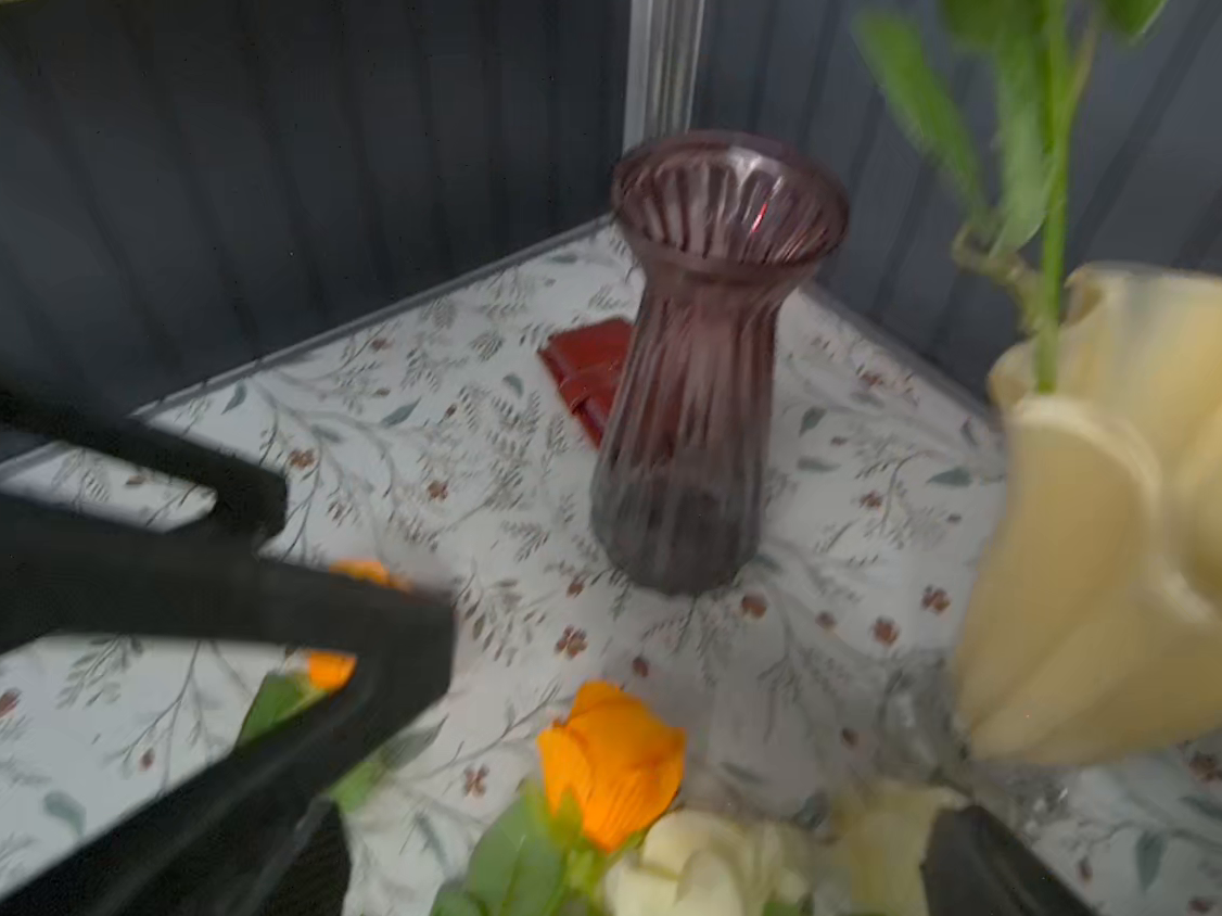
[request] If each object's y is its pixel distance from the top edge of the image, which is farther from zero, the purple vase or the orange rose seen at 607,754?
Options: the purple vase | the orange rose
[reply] the orange rose
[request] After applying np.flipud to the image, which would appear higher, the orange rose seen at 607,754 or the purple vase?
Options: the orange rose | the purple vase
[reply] the orange rose
